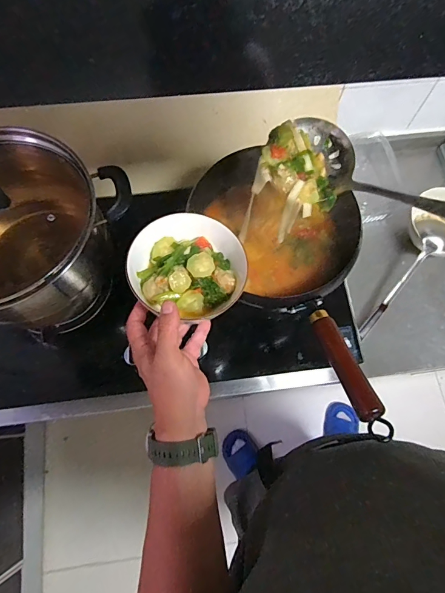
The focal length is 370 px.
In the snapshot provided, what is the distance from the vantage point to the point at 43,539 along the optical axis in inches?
52.04

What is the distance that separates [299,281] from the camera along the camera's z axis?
2.065 feet

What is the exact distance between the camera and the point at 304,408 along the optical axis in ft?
4.740

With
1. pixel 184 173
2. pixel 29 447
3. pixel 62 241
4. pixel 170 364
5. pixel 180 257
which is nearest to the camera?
pixel 170 364

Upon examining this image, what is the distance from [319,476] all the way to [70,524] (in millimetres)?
1359

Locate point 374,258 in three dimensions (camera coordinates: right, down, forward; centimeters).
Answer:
(33.9, -8.4, 83.3)

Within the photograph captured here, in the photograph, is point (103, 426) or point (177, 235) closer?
point (177, 235)

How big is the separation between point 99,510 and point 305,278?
1452 millimetres

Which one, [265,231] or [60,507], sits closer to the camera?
[265,231]

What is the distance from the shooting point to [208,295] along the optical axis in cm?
46.3

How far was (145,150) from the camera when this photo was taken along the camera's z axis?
794 mm

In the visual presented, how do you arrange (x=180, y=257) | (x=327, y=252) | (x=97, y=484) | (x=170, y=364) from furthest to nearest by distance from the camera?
(x=97, y=484) > (x=327, y=252) > (x=180, y=257) > (x=170, y=364)

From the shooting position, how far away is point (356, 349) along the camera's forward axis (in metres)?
0.687

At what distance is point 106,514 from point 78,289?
4.407ft

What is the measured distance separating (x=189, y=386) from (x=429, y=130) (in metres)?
0.888

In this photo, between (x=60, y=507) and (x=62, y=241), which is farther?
(x=60, y=507)

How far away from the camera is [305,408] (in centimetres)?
144.5

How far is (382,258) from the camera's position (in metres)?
0.831

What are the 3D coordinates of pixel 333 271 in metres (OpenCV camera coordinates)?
(0.186, -0.042, 0.631)

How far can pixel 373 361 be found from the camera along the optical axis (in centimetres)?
77.9

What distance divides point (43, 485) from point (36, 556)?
0.217 metres

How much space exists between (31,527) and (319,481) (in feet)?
4.168

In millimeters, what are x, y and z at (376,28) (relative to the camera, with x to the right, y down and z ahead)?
(93, -161, 225)
